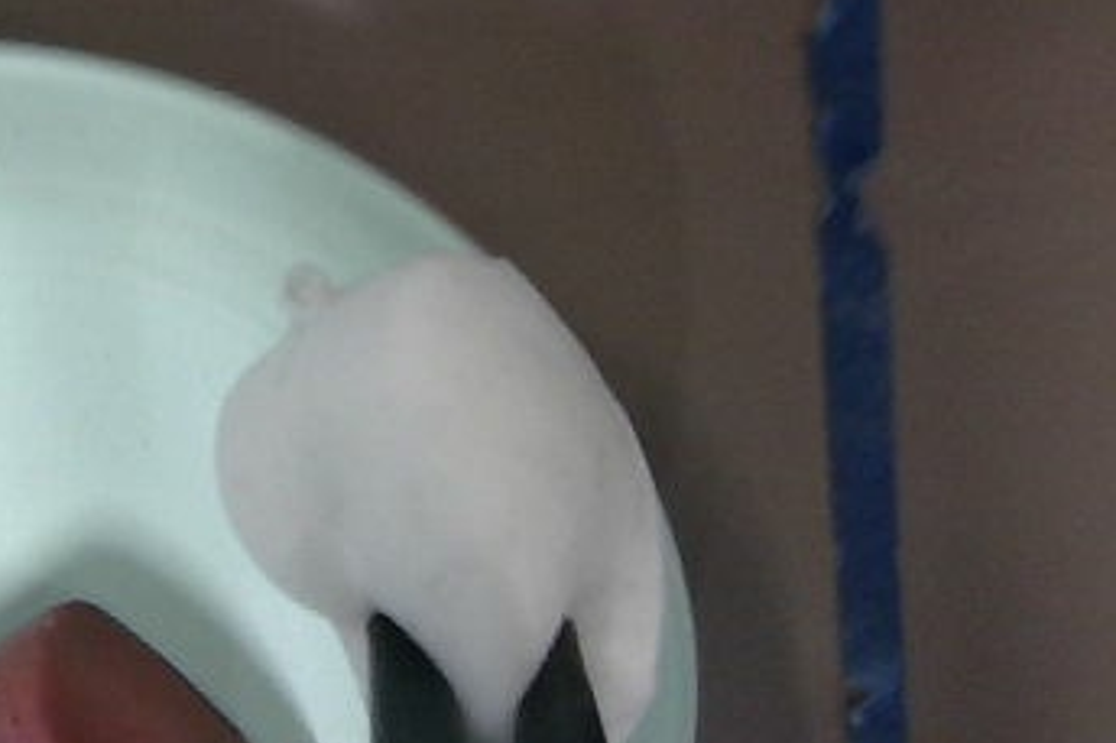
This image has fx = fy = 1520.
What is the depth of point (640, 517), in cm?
16.6
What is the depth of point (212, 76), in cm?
21.3
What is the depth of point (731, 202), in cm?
21.4
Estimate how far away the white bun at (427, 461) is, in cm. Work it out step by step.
Actual size ~ 5.8 cm
Edge pixels: (294, 322), (654, 696)
Size in the image = sqrt((654 - 294)**2 + (696 - 322)**2) = 519 px
Distance from the camera = focal length * actual size / size in the image = 1520 * 5.8 / 519 = 17.0 cm
